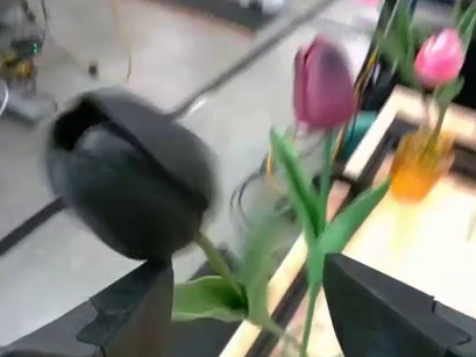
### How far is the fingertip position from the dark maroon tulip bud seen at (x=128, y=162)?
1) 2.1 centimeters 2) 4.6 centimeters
2

